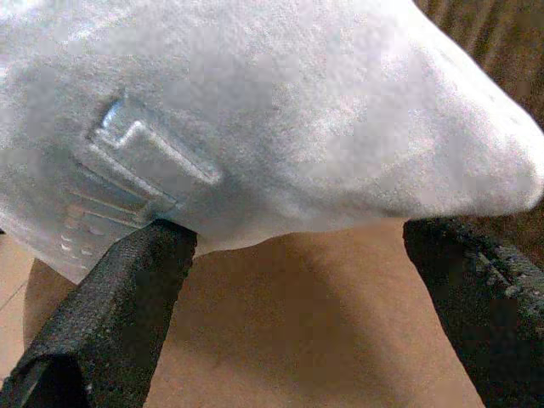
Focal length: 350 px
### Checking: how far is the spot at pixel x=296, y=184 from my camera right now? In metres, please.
0.075 metres.

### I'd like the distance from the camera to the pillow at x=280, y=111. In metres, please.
0.070 metres.

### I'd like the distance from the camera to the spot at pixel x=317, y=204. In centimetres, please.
7.9 centimetres.

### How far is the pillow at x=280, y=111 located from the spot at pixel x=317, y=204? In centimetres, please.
2.3 centimetres.

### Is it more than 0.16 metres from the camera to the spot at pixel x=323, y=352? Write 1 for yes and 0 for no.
1

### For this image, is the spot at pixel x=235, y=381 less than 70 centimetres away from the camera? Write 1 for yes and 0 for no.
1

